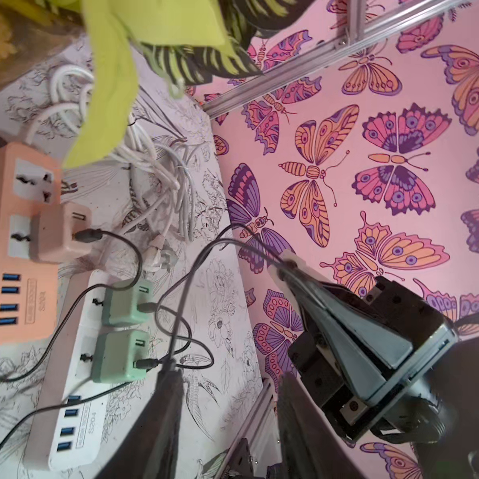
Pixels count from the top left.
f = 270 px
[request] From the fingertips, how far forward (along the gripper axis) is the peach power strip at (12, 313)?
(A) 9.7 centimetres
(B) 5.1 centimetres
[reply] A
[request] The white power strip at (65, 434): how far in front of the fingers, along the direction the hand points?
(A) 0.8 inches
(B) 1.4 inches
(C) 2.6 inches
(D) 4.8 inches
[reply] C
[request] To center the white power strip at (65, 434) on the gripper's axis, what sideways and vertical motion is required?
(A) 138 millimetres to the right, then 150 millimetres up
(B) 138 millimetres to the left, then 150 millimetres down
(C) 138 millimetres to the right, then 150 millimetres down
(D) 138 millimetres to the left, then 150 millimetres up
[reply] B
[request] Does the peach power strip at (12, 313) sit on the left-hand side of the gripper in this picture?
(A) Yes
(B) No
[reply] A
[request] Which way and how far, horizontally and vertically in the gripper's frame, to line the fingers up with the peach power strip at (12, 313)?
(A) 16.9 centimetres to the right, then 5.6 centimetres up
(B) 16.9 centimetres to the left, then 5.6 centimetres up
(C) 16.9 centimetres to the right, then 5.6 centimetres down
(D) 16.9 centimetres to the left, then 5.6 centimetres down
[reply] D
